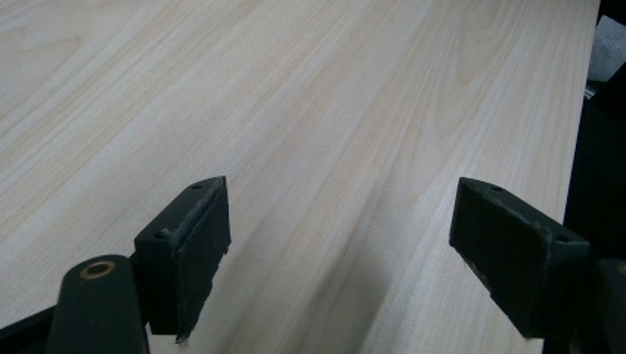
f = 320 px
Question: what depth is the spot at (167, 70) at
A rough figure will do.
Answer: about 147 millimetres

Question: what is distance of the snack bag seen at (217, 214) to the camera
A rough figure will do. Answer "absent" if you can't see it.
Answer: absent

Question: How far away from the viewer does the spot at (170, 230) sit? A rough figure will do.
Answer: about 64 millimetres

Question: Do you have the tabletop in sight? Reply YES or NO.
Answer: YES

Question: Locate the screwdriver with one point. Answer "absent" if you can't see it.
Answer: absent

